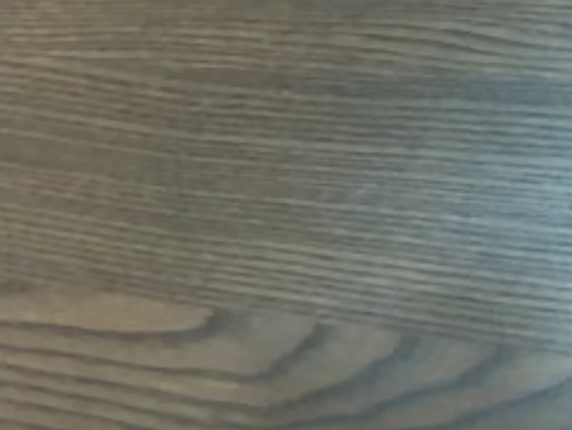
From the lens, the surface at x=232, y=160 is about 0.30 m away.
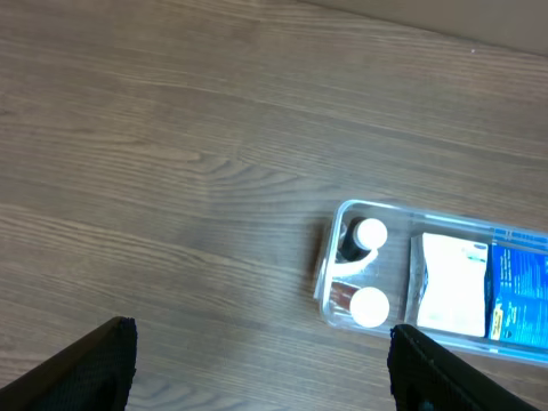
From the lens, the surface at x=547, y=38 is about 0.52 m away.
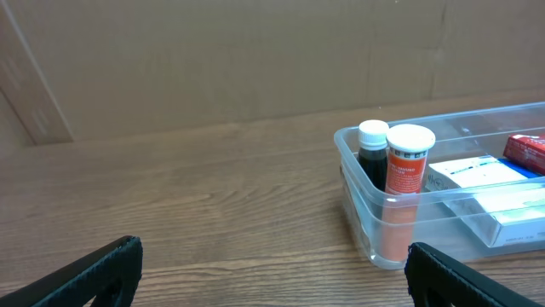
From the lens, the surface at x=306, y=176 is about 0.42 m away.
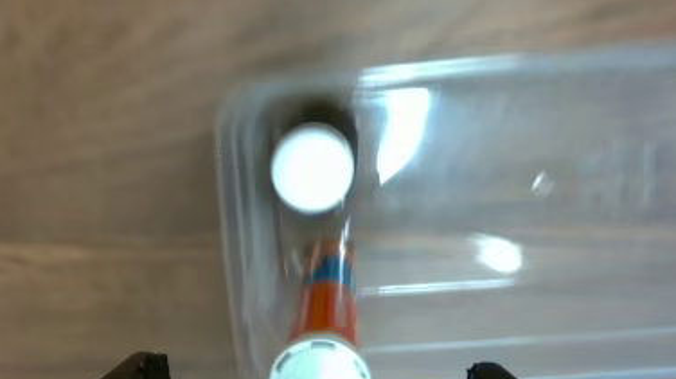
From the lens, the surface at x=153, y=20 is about 0.31 m away.
